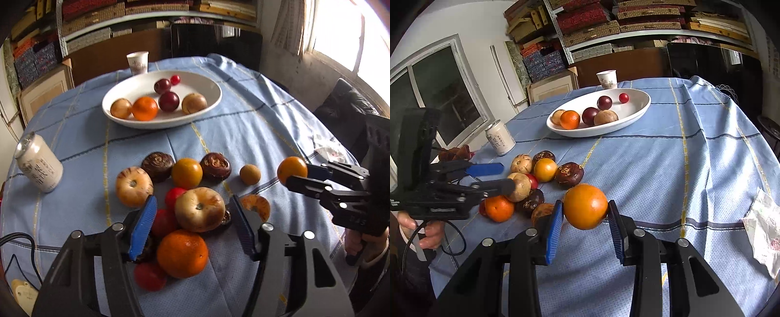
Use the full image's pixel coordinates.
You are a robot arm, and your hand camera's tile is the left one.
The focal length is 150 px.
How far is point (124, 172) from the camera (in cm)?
15.8
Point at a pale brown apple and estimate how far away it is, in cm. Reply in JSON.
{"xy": [200, 212], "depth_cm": 12.1}
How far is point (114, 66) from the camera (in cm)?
92.9
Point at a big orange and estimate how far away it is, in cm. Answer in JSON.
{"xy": [182, 253], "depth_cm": 10.4}
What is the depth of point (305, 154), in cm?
23.2
